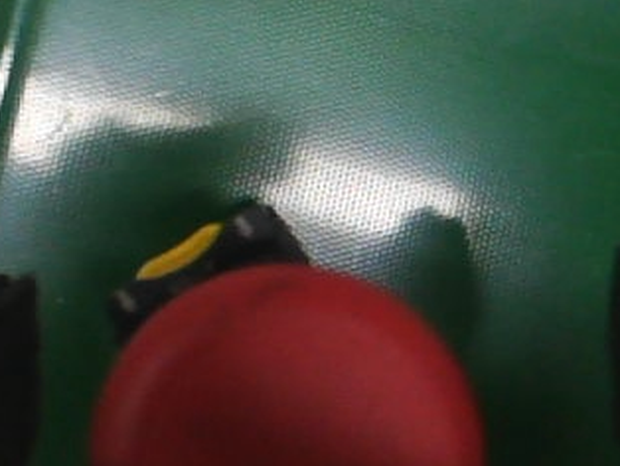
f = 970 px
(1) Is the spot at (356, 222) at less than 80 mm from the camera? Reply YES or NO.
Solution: NO
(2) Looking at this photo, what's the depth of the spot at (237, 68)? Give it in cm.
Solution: 16.7 cm
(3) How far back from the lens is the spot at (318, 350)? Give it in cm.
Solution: 10.9 cm
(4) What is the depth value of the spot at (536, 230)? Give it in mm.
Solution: 174 mm
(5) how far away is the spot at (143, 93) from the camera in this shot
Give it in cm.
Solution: 16.6 cm
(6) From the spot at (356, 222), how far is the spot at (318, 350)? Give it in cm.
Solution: 6.4 cm
